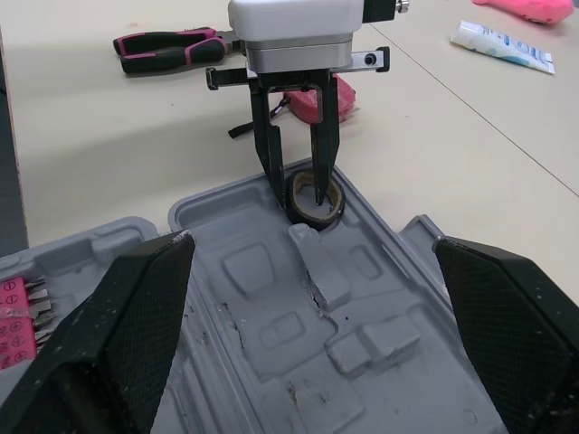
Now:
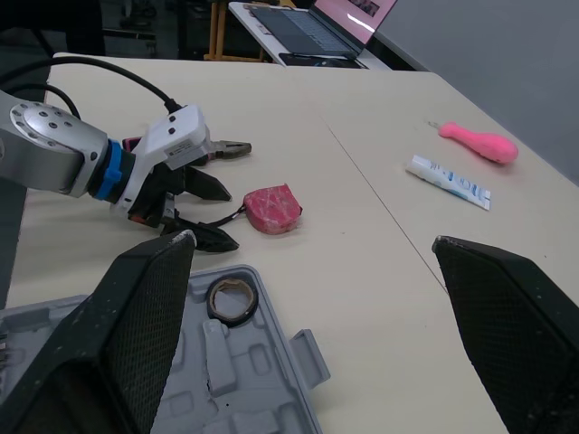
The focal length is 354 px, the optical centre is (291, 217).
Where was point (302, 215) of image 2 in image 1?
[355, 102]
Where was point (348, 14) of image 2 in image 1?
out of view
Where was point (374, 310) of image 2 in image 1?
[471, 192]
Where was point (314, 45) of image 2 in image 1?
out of view
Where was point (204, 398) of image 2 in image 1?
[315, 315]
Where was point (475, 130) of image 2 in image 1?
out of view
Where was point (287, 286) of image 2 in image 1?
[365, 179]
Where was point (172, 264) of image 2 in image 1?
on the gripper
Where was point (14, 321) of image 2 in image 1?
[48, 262]
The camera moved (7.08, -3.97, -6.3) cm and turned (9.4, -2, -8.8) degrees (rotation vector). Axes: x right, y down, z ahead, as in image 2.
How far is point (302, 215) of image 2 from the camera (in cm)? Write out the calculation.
Match in image 1: (355, 102)
Lens distortion: small
Without the rotation = (355, 102) rotated by (-9.4, 2, 8.8) degrees = (377, 174)
Disparity in x = 377 - 302 = 75 px
Pixels from centre = 377 - 291 = 86 px
Depth = (focal length · move right - pixels from centre · move ahead) / disparity = (354 · 7.08 - 86 · (-6.3)) / 75 = (2506.32 - (-541.8)) / 75 = 3048.12 / 75 = 40.6 cm
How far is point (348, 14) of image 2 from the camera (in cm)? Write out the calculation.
Match in image 1: out of view, so can't triangulate
Estimated depth ≈ 106.7 cm
